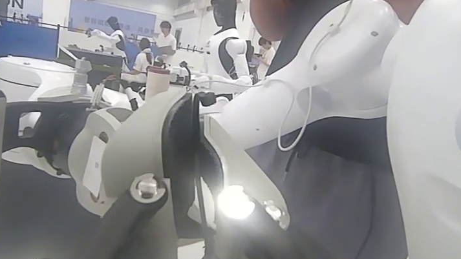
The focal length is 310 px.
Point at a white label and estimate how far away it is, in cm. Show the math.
Location: (92, 179)
Opposite edges: (90, 192), (97, 137)
Apparent size = √((97 - 90)² + (192 - 137)²) = 55 px
Real size ≈ 3.9 cm
Distance from the camera = focal length × real size / apparent size = 310 × 3.9 / 55 = 22.0 cm
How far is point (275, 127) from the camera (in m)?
0.44
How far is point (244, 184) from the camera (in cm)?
10.1
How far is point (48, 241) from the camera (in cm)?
83.2
